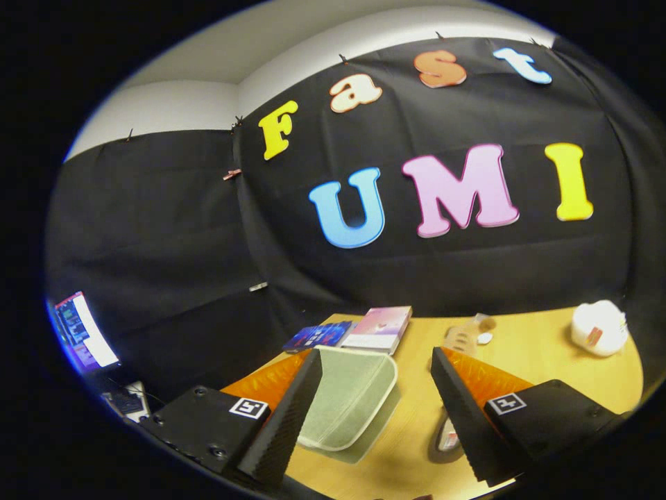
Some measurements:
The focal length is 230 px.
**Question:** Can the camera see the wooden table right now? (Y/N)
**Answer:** Y.

